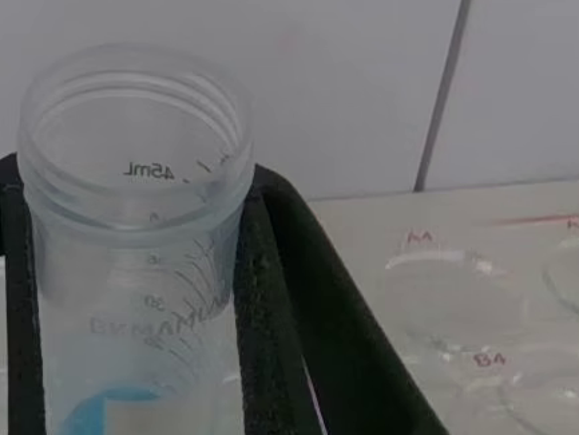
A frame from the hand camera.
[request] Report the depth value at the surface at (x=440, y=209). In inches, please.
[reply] 13.4
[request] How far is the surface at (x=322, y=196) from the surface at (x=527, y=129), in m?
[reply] 0.076
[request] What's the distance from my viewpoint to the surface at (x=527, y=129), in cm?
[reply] 34.6
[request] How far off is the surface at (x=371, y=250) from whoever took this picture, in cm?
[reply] 32.0
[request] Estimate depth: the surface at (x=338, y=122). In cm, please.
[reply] 31.8
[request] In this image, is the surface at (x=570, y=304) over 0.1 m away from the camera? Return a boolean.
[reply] True
